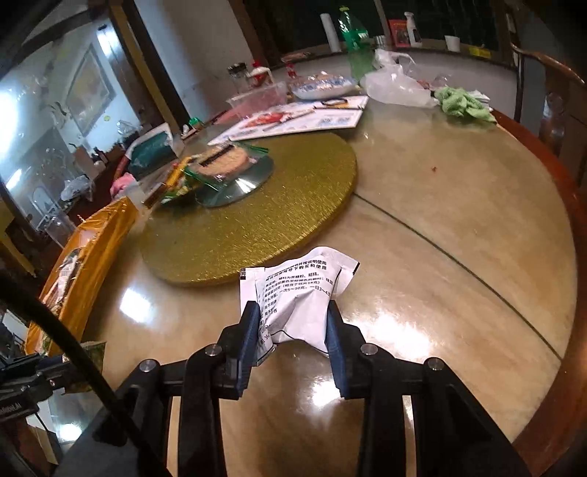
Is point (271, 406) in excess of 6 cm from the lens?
yes
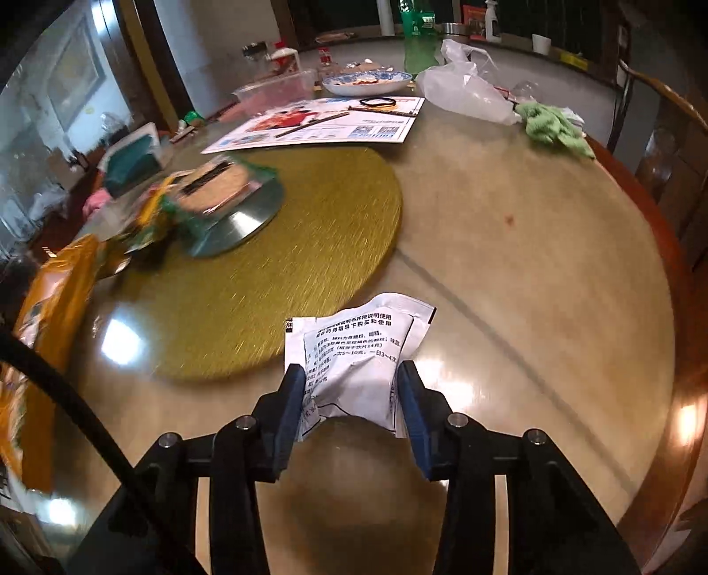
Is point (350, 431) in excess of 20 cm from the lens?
no
